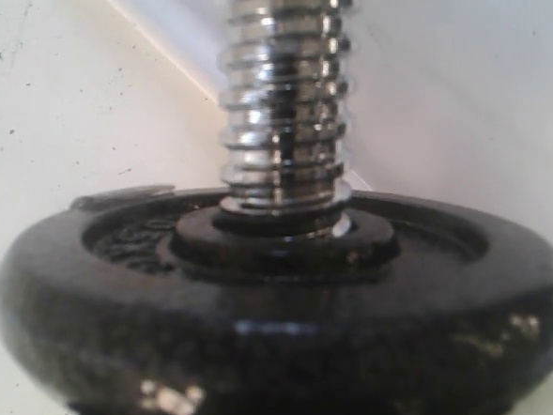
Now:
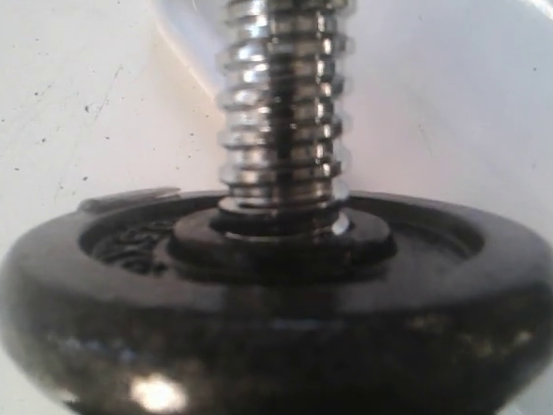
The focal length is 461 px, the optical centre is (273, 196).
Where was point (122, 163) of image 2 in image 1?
[48, 110]
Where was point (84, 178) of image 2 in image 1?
[11, 132]
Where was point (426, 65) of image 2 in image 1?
out of view
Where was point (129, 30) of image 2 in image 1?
out of view
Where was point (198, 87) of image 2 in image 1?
[118, 16]
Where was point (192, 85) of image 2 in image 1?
[112, 14]
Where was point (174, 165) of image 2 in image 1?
[105, 105]
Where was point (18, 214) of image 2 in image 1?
out of view
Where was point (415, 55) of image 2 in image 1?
out of view
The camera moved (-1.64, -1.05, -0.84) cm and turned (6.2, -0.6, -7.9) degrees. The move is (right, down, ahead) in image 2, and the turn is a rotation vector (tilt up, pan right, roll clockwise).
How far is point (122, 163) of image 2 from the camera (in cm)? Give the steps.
Match in image 1: (48, 110)
Lens distortion: small
Without the rotation = (48, 110) rotated by (-6.2, 0.6, 7.9) degrees = (68, 132)
Shift in x = 68 - 122 = -54 px
Pixels from centre = 68 - 273 = -205 px
Depth = (focal length × move right - pixels from centre × move ahead) / shift = (461 × (-1.64) - (-205) × (-0.84)) / (-54) = (-756.04 - 172.2) / (-54) = -928.24 / (-54) = 17.2 cm
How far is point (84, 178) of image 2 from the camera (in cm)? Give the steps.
Match in image 1: (11, 132)
Lens distortion: small
Without the rotation = (11, 132) rotated by (-6.2, 0.6, 7.9) degrees = (28, 148)
Shift in x = 28 - 84 = -56 px
Pixels from centre = 28 - 273 = -245 px
Depth = (focal length × move right - pixels from centre × move ahead) / shift = (461 × (-1.64) - (-245) × (-0.84)) / (-56) = (-756.04 - 205.8) / (-56) = -961.84 / (-56) = 17.2 cm
